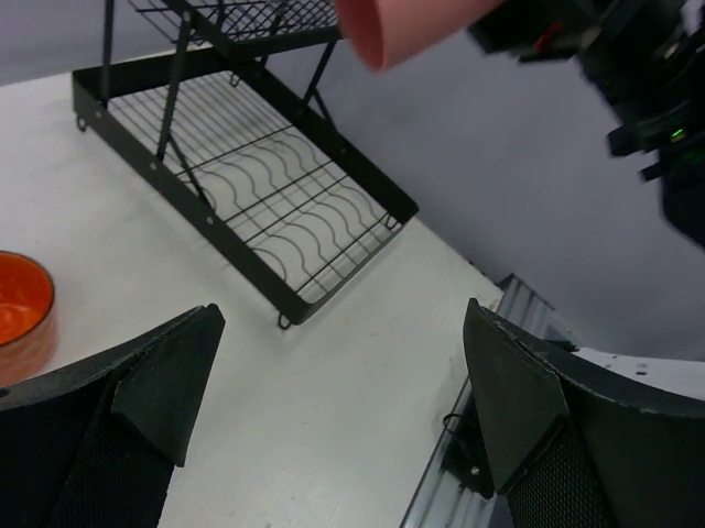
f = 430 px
How far is the point at [400, 30] from me, looking through this camera (millimeters)? Digits only.
213

Estimate the distance that separates the point at [545, 65] and the point at [611, 191]. I need it in millimeters. Digits only.
207

What is the distance between the camera and the point at [545, 65] (millimeters)? Digits only.
584

Is distance camera to the point at [195, 436] smaller than 800mm?
yes

From this vantage point, how far off is the point at [162, 389] (millimeters)? Digits only.
110

Which has the lower depth value, the point at [9, 298] or the point at [282, 356]?
point at [9, 298]

Check: the point at [611, 191] nearer than 940mm to camera?
yes

